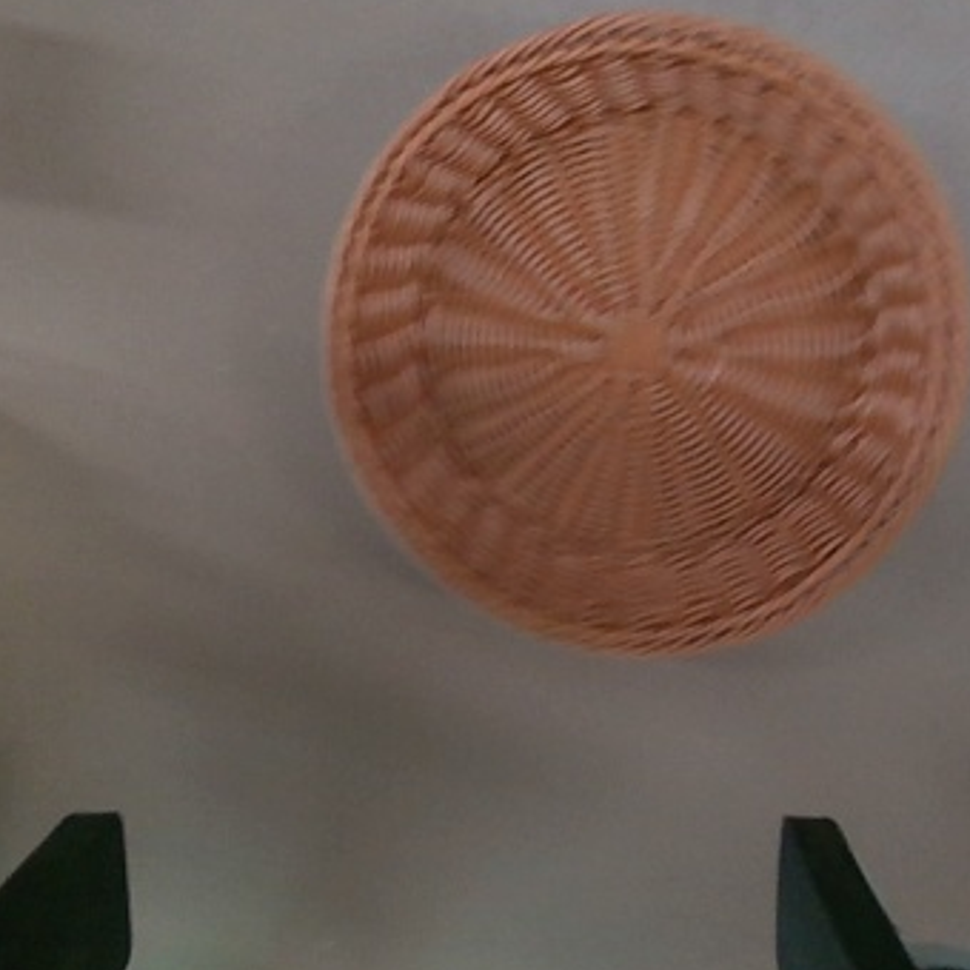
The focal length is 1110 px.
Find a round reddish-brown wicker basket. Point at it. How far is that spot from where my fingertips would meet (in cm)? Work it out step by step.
Where the fingertips would meet: at (462, 831), depth ~ 16.3 cm
Round reddish-brown wicker basket: at (646, 298), depth ~ 54.0 cm
Forward = object depth - fingertip depth = 54.0 - 16.3 = 37.7 cm
Right of the fingertips ~ 6.2 cm
Down from the fingertips ~ -14.0 cm
Total distance = sqrt(forward**2 + right**2 + down**2) = sqrt(37.7**2 + 6.2**2 + (-14.0)**2) = 40.7 cm
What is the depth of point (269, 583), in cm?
62.0
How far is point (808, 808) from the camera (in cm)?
60.9
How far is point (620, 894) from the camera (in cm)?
63.8
